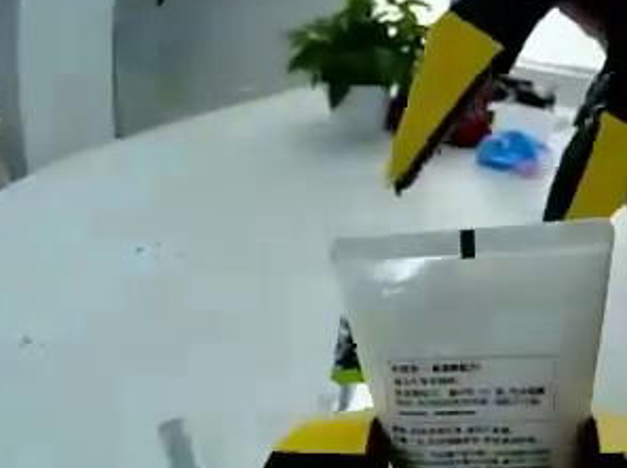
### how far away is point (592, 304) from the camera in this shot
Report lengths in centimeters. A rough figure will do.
It's 7 cm away.

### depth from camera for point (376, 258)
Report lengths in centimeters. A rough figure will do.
9 cm.

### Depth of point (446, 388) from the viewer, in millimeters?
That's 90 mm.

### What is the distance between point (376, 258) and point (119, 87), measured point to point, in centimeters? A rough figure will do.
Around 345 cm.

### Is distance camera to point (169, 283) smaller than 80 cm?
Yes.

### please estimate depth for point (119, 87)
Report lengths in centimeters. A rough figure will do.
Estimated at 300 cm.

